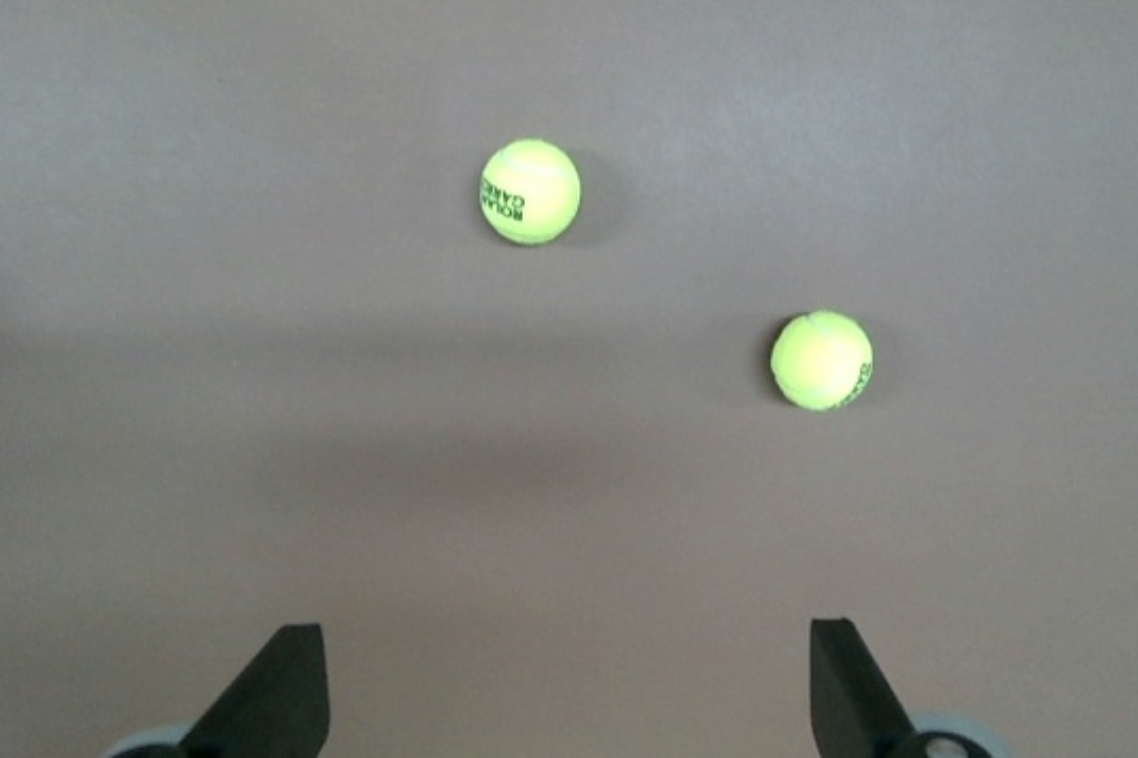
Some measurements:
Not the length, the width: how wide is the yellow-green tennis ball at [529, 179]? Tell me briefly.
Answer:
Just about 2.6 inches.
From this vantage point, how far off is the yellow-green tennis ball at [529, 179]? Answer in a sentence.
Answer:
I'd estimate 20.8 inches.
